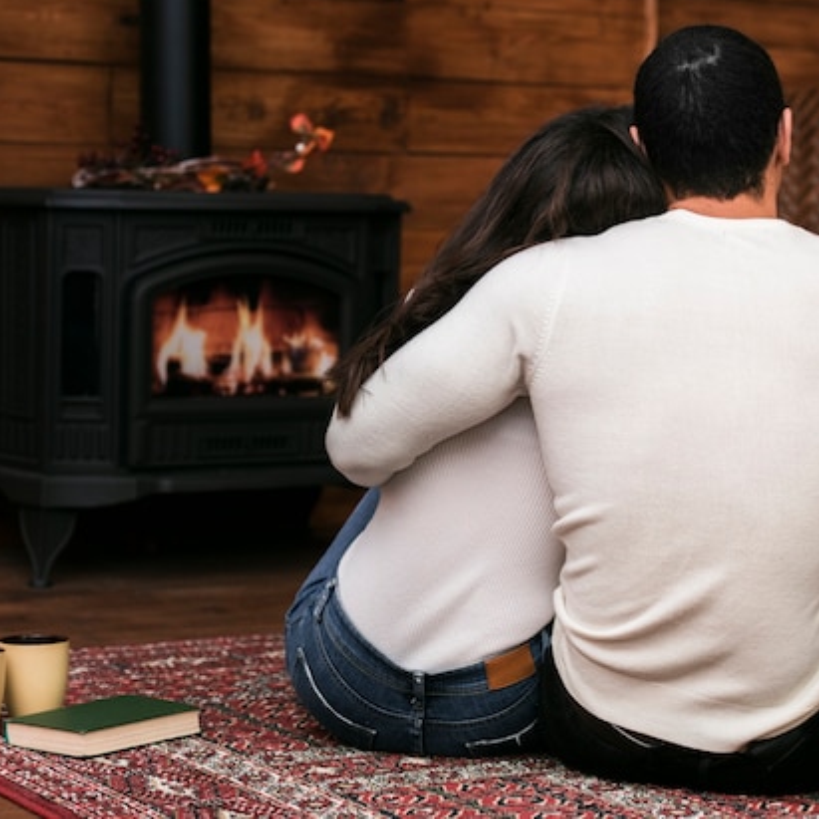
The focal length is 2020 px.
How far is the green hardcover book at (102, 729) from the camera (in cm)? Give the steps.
Opposite edges: (13, 746), (196, 709)
Physical size ≈ 21.7 cm
Size in the image = √((196 − 13)² + (746 − 709)²) = 187 px
Depth = focal length × physical size / size in the image = 2020 × 21.7 / 187 = 234.4 cm
